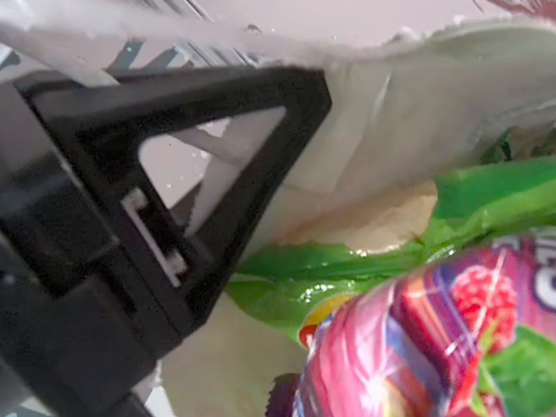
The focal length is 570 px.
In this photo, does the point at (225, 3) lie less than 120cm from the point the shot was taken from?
Yes

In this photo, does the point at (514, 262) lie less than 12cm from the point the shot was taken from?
Yes

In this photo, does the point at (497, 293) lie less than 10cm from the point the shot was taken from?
Yes

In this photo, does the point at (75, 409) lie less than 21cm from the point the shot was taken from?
Yes

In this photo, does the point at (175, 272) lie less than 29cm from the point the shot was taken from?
Yes

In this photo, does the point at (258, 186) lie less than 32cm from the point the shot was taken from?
Yes

